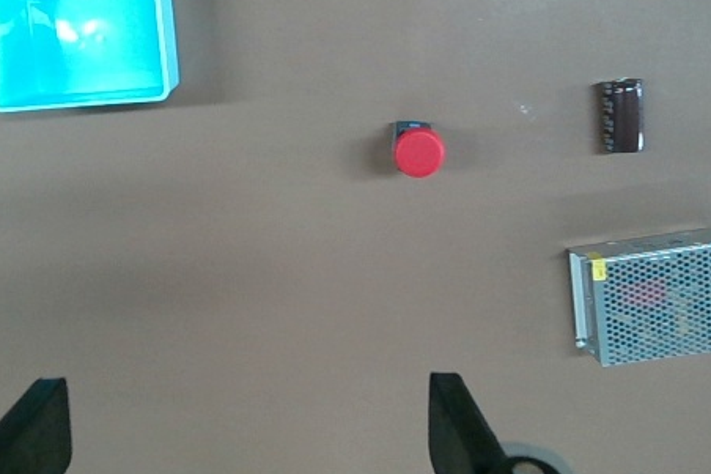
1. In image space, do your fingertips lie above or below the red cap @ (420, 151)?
below
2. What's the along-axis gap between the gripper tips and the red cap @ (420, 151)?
30.8 centimetres
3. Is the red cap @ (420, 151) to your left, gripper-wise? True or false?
false
